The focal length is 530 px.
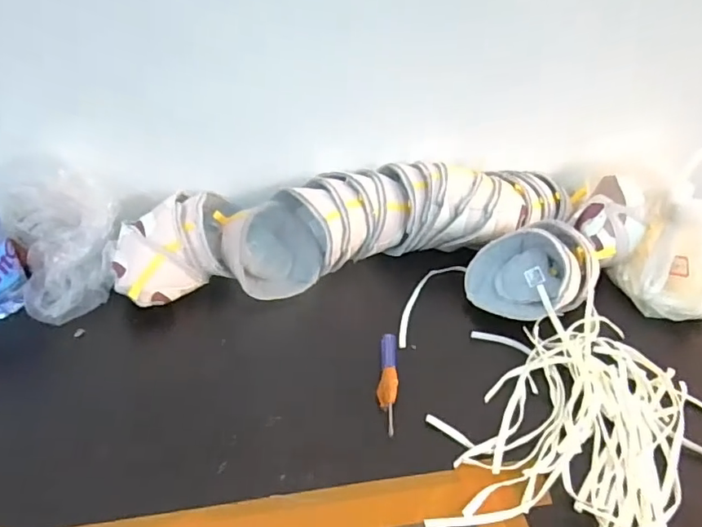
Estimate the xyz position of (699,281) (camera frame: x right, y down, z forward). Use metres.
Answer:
(0.406, 0.021, 0.605)

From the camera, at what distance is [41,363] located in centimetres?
60.4

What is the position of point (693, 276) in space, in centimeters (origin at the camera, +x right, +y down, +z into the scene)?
(40.7, 1.6, 61.7)

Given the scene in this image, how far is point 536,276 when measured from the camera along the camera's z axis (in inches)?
24.79

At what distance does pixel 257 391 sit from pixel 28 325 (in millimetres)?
262

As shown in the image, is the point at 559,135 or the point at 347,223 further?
the point at 559,135

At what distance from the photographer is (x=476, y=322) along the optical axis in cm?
60.8

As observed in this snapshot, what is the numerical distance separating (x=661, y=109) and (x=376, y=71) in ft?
1.55

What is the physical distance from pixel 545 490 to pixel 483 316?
0.695ft

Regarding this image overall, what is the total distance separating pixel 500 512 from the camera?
1.419 ft

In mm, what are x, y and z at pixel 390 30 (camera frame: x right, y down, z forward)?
(68, -404, 926)

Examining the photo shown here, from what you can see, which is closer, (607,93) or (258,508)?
(258,508)

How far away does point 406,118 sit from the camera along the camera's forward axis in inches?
37.01

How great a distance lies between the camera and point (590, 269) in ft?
2.01

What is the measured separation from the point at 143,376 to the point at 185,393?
51mm

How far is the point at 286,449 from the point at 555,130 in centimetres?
60.1

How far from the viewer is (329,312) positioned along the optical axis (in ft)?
2.13

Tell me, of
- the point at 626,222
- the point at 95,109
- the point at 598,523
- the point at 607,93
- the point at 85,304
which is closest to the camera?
the point at 598,523

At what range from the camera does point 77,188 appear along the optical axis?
1.983ft

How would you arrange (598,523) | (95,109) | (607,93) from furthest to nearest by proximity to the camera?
(95,109) → (607,93) → (598,523)

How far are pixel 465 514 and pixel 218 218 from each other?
431 millimetres

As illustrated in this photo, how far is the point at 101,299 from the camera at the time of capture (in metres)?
0.59

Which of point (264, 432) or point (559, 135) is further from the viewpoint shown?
point (559, 135)
